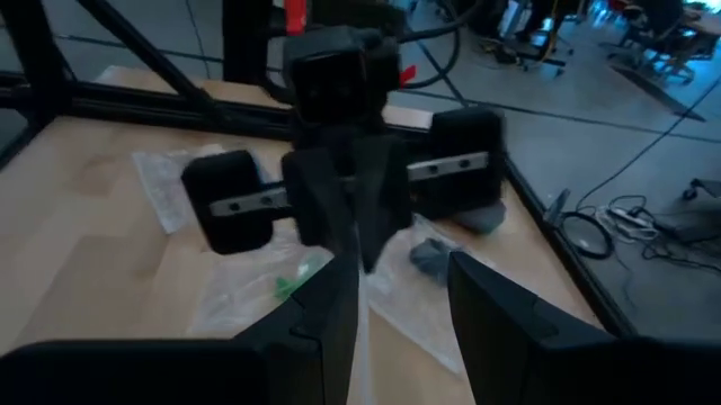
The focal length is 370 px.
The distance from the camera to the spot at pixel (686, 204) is 228 centimetres.
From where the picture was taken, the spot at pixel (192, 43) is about 244 centimetres away.
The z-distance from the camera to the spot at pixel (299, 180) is 20 centimetres.
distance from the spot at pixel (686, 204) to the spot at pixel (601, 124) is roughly 101 centimetres
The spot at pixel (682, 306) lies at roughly 159 centimetres from the camera.
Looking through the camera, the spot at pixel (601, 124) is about 304 centimetres away.
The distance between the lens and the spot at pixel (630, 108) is 351 centimetres.
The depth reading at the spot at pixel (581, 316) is 45 centimetres.
